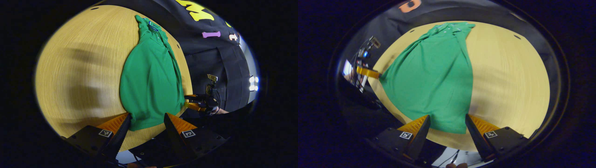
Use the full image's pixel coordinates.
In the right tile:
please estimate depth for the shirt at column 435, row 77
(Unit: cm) 18.7 centimetres
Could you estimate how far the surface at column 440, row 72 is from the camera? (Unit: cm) 18.7 centimetres
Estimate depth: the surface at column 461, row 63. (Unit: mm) 181 millimetres
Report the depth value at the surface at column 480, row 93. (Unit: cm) 14.8 centimetres
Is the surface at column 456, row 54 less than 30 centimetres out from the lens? yes
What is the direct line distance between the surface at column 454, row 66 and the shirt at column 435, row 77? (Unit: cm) 5.9 centimetres
